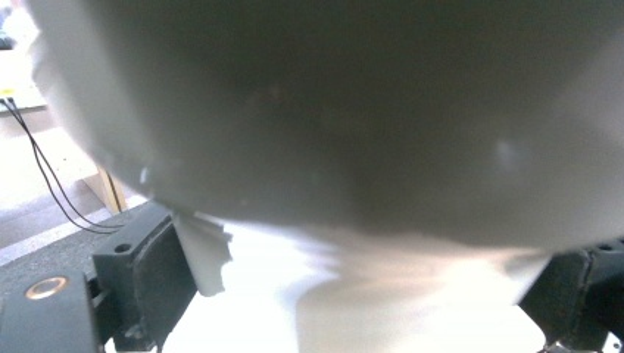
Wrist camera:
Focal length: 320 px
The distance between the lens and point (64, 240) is 133.2cm.
